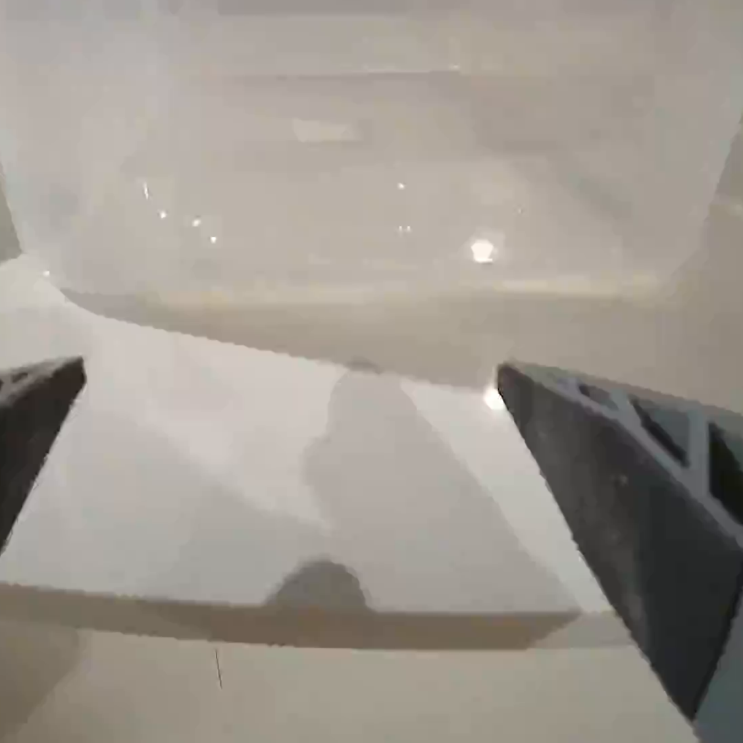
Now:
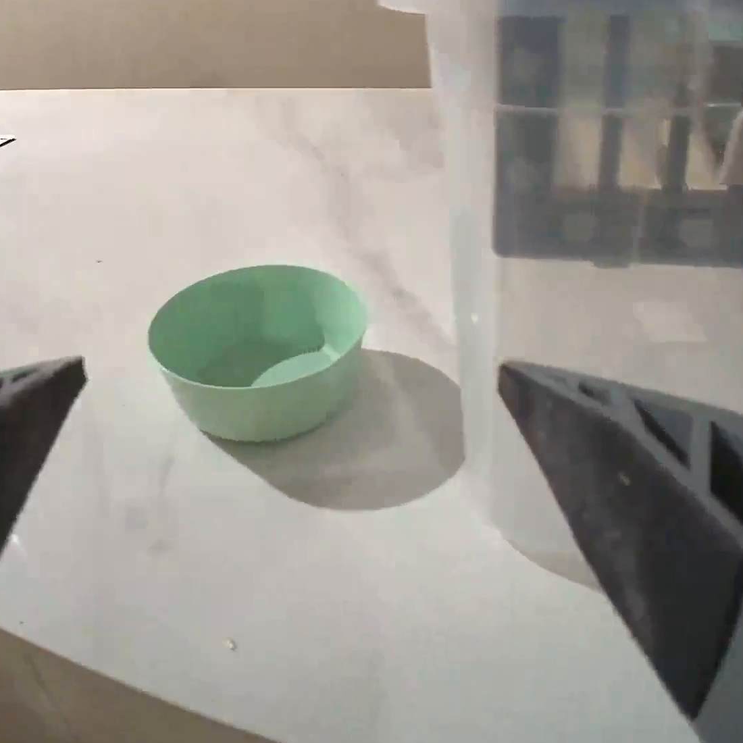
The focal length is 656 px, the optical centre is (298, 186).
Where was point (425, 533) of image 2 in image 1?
out of view
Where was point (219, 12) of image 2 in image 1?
out of view
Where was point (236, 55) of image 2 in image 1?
out of view
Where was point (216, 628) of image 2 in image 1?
out of view
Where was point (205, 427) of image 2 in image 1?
out of view
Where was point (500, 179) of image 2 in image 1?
out of view
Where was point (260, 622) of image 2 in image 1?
out of view
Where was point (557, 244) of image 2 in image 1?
out of view
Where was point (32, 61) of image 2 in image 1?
out of view
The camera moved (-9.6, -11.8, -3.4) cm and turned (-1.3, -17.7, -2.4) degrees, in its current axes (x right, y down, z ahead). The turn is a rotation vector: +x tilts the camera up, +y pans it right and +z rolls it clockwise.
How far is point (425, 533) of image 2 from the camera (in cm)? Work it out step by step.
Same point in image 1: out of view, so can't triangulate
Depth by eye ≈ 27.1 cm
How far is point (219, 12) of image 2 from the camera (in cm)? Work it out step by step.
Same point in image 1: out of view, so can't triangulate
Depth by eye ≈ 129.8 cm
